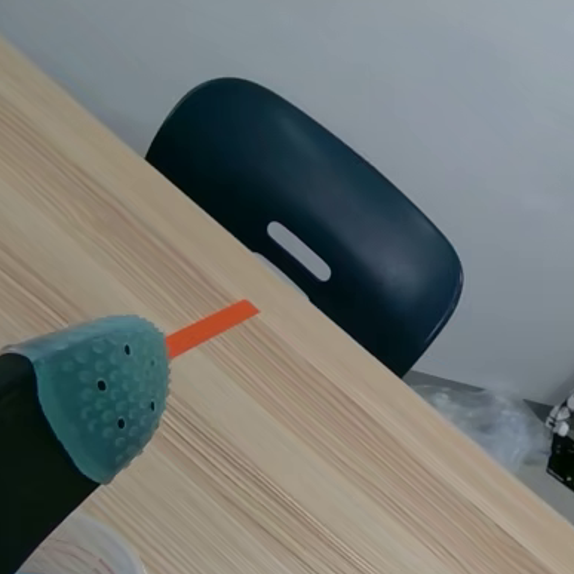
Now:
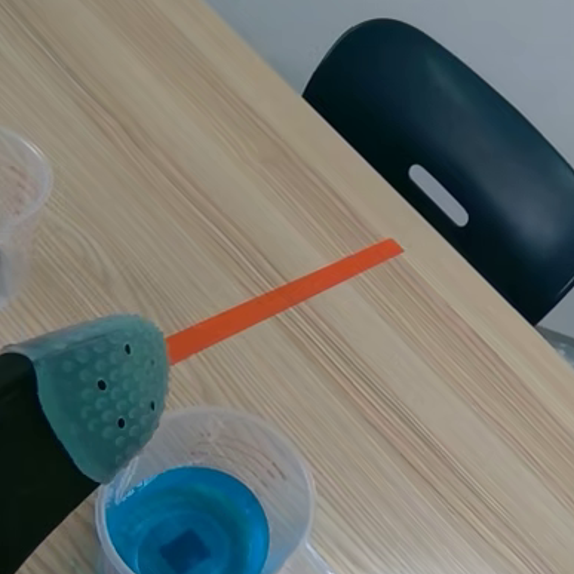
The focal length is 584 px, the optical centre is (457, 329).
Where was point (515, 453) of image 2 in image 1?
[385, 509]
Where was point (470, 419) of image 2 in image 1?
[337, 479]
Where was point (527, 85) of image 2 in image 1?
[386, 139]
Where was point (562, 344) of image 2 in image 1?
[443, 388]
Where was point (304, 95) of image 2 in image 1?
[147, 157]
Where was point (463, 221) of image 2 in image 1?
[326, 276]
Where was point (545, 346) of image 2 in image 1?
[413, 396]
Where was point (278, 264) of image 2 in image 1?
hidden
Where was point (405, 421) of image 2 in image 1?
[265, 491]
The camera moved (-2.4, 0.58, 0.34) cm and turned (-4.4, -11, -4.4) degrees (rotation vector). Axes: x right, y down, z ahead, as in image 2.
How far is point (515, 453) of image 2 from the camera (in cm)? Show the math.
In image 1: (385, 509)
Lens distortion: small
Corrected for the turn = (385, 509) rotated by (4.4, 11, 4.4) degrees = (486, 458)
Shift in x = 486 − 515 = -29 px
Pixels from centre = 486 − 457 = 29 px
Depth = (focal length × move right − pixels from centre × move ahead) ÷ shift = (584 × (-2.4) − 29 × 0.34) ÷ (-29) = (-1401.6 − 9.86) ÷ (-29) = -1411.46 ÷ (-29) = 48.7 cm
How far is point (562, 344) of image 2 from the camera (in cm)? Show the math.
In image 1: (443, 388)
Lens distortion: small
Corrected for the turn = (443, 388) rotated by (4.4, 11, 4.4) degrees = (553, 346)
Shift in x = 553 − 562 = -9 px, too small to triangulate
Estimated depth ≈ 177.2 cm
